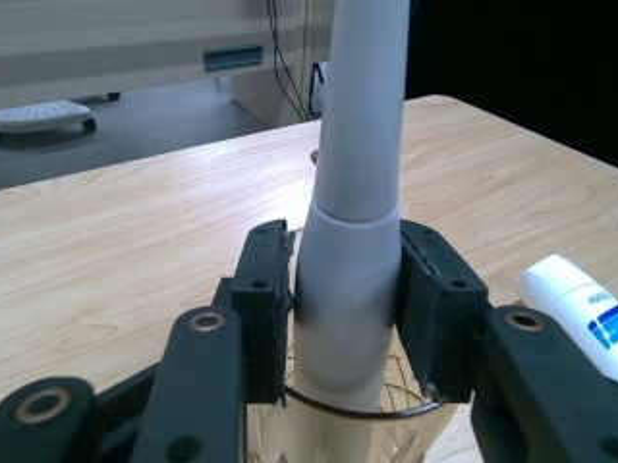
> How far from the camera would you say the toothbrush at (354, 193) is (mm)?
around 81 millimetres
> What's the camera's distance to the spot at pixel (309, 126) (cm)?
around 45.8 centimetres
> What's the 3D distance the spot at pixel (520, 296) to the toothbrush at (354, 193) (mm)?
around 220 millimetres
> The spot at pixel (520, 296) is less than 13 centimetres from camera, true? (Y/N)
N
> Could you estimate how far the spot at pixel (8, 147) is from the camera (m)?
around 1.433 metres
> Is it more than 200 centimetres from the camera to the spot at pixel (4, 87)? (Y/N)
N
